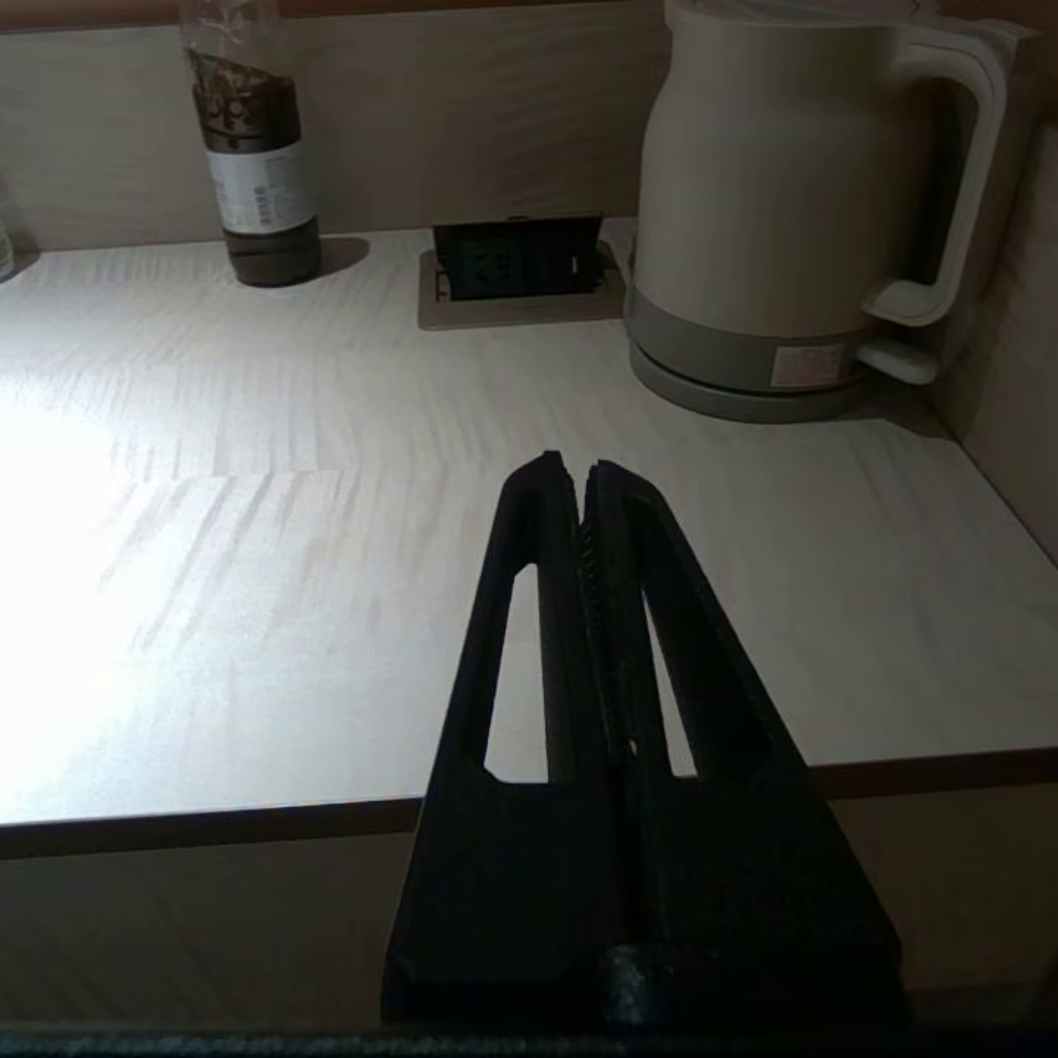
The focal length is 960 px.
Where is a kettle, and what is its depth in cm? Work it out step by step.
Pixel: (779, 303)
Endpoints: (641, 192), (998, 230)
Span in the image = sqrt((998 - 641)^2 + (230 - 192)^2) = 359 px
Actual span: about 16.8 cm
Distance from the camera = focal length * actual span / span in the image = 960 * 16.8 / 359 = 44.9 cm
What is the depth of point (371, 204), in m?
0.716
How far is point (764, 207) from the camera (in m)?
0.433
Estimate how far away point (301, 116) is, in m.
0.672
